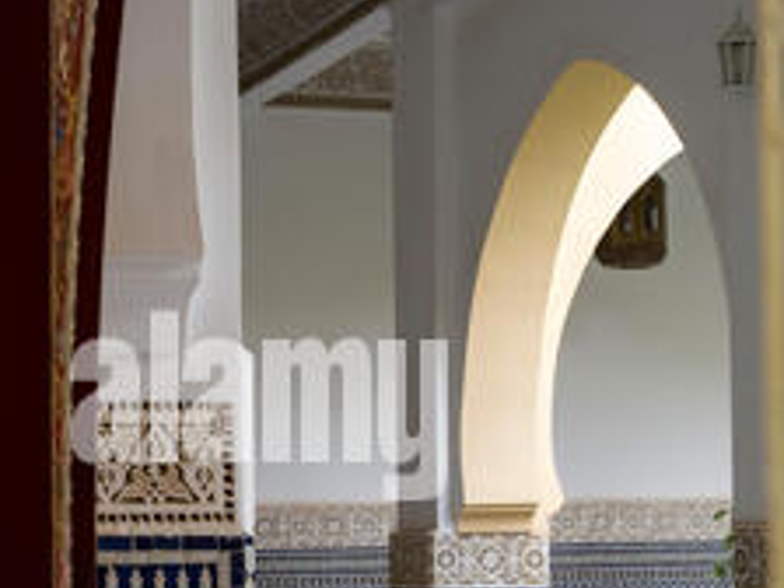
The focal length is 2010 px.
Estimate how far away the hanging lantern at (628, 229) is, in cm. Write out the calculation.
Endpoints: (653, 175), (653, 267)
Physical size ≈ 31.4 cm
Size in pixels = 267 − 175 = 92 px
Distance = focal length × physical size ÷ size in pixels = 2010 × 31.4 ÷ 92 = 686.0 cm
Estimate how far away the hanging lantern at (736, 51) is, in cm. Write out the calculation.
Endpoints: (739, 13), (738, 89)
Physical size ≈ 14.8 cm
Size in pixels = √((739 − 738)² + (89 − 13)²) = 76 px
Distance = focal length × physical size ÷ size in pixels = 2010 × 14.8 ÷ 76 = 391.4 cm
